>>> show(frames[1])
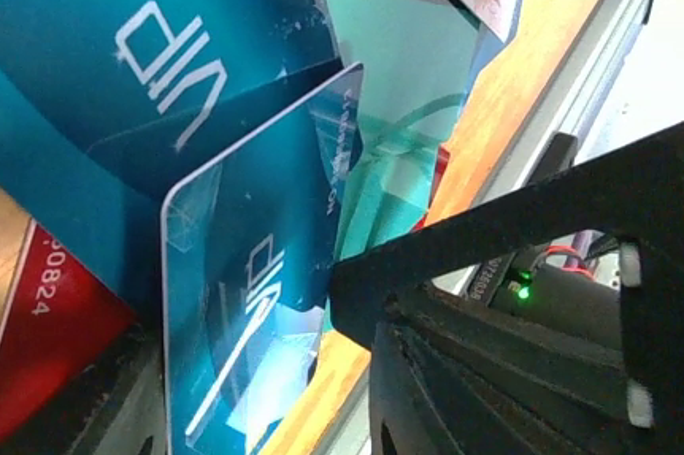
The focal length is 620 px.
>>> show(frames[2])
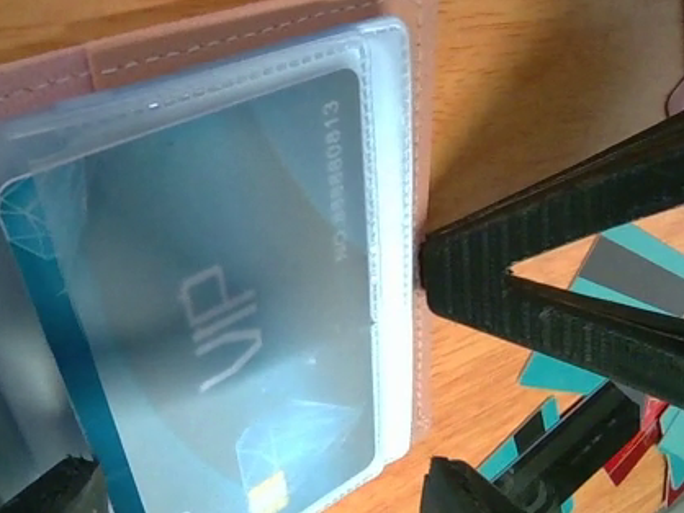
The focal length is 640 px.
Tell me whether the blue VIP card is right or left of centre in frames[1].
left
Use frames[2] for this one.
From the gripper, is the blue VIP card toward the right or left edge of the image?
left
